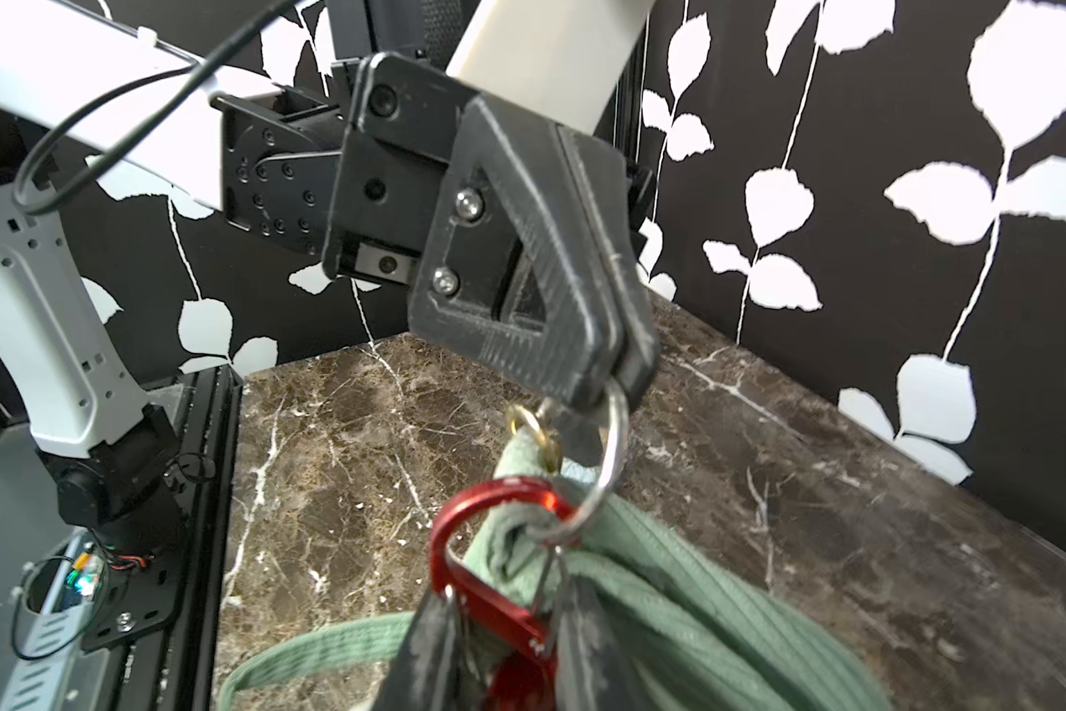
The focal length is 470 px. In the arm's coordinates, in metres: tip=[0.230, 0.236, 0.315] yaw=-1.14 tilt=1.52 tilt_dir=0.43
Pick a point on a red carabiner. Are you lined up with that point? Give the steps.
Red carabiner: pixel (476, 499)
Going straight down, the gripper lands at: (505, 594)
Offset right in the picture ~ -0.006 m
Offset up in the picture ~ 0.011 m
Picture right, in the arm's axes = (cos(yaw), sin(yaw)) = (cos(-1.14), sin(-1.14)) = (0.418, -0.909)
Picture up, in the arm's axes = (-sin(yaw), cos(yaw)) = (0.909, 0.418)
Move = offset right * picture right + offset up * picture up = -0.006 * (0.418, -0.909) + 0.011 * (0.909, 0.418) = (0.007, 0.010) m
Goal = tip + move = (0.230, 0.236) + (0.007, 0.010) = (0.237, 0.246) m
Distance to move = sqrt(0.007**2 + 0.010**2) = 0.012 m
Lined up (within 0.02 m)? 0.012 < 0.02, so yes
